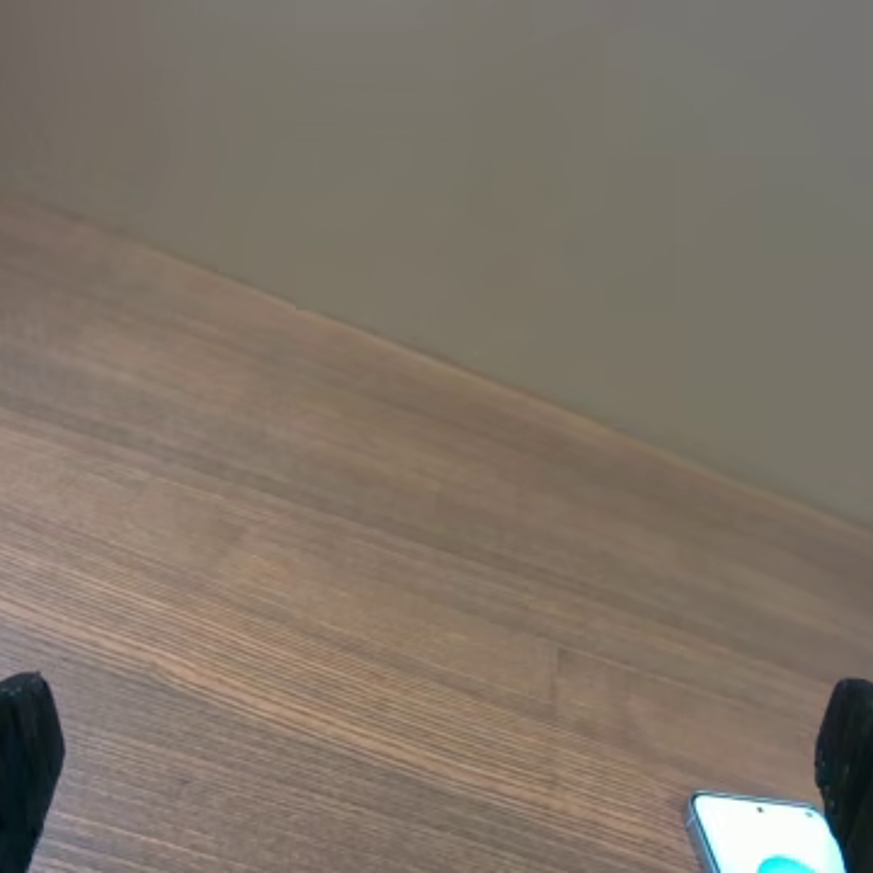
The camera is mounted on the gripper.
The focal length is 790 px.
What is the projected distance from the fingertips to the phone along the approach direction? 147 mm.
how to center the jaws on the phone? left or right, up or down, how much 128 mm to the right, then 218 mm down.
